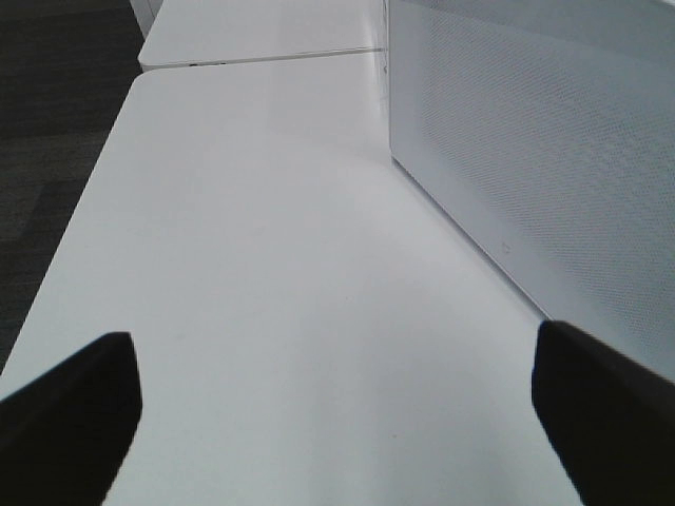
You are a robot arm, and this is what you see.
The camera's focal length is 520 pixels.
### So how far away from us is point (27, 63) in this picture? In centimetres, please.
220.8 cm

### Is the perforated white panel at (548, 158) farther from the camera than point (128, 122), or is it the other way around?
point (128, 122)

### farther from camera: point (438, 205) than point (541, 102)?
yes

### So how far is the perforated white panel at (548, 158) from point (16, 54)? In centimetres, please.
257.1 cm

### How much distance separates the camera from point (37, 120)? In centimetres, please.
191.7 cm

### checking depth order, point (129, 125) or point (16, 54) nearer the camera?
point (129, 125)

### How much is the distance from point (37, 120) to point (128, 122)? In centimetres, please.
154.8 cm

